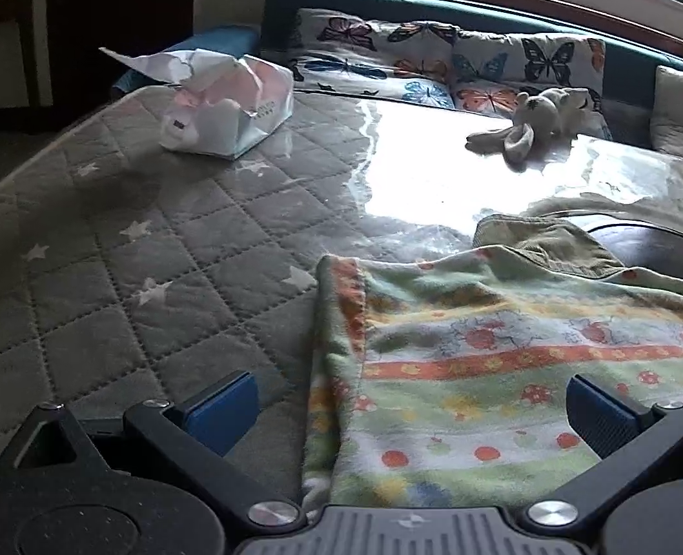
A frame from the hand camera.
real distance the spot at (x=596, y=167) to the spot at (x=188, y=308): 17 in.
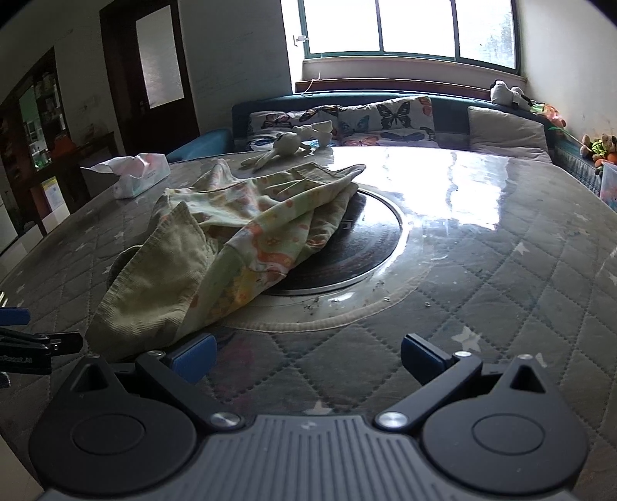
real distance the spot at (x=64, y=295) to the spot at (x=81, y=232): 9 in.
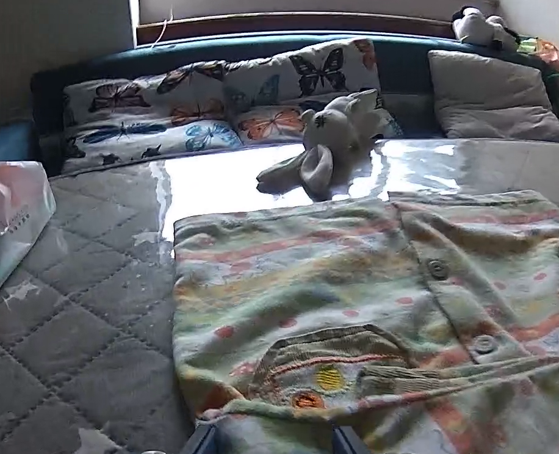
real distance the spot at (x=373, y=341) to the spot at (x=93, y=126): 60 in.
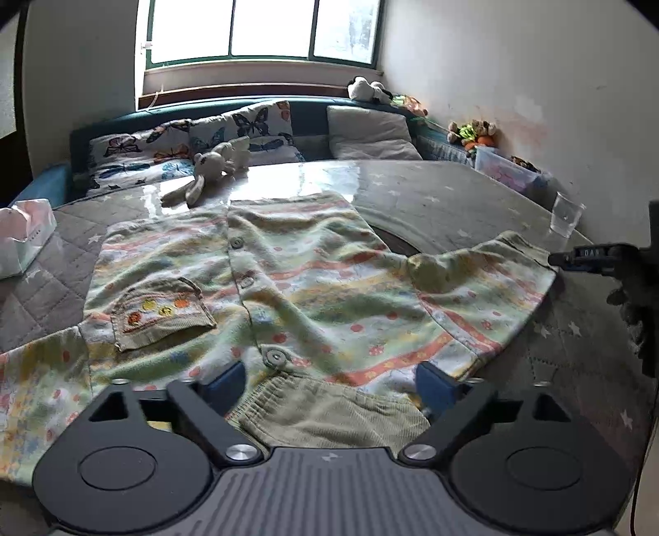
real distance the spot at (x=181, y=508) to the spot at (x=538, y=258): 19 in.
